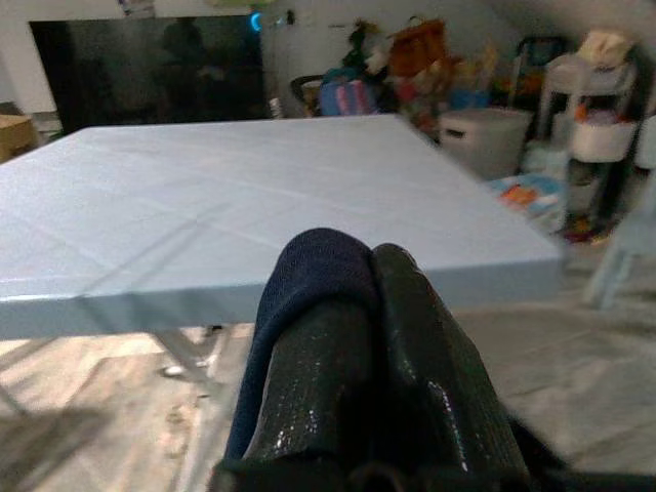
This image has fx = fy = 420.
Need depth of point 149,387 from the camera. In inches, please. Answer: Measured from the camera, point 149,387 is 43.7in away.
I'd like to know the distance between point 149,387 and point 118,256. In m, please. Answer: The vector from point 149,387 to point 118,256 has a length of 0.904m.
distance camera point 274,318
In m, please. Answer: Point 274,318 appears at a camera distance of 0.066m.
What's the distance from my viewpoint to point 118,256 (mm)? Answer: The camera sees point 118,256 at a depth of 345mm.
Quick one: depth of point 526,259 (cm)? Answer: The range from the camera to point 526,259 is 30.8cm.
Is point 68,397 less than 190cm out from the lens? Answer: Yes
